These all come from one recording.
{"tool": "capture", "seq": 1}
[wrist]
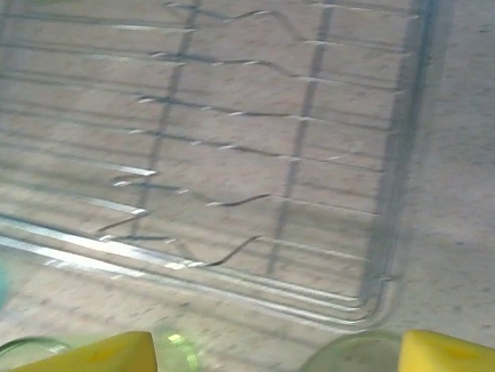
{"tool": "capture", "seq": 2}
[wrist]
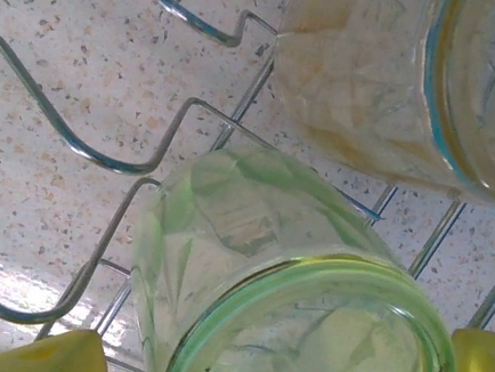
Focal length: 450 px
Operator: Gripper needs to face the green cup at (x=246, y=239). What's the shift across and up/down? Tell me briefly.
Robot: Jog 0.6 centimeters left and 2.4 centimeters up.
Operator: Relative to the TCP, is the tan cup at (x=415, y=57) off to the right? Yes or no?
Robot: yes
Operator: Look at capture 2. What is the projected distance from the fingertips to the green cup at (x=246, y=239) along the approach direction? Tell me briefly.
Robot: The green cup at (x=246, y=239): 0.7 centimeters.
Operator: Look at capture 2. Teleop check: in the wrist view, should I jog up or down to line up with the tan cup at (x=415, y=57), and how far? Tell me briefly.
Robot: Offset is 5.8 centimeters up.
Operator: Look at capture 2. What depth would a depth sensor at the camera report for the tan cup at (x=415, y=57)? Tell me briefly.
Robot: It's 7.6 centimeters away.
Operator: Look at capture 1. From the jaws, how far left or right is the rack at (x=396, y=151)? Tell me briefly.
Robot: Close to 9.1 centimeters right.
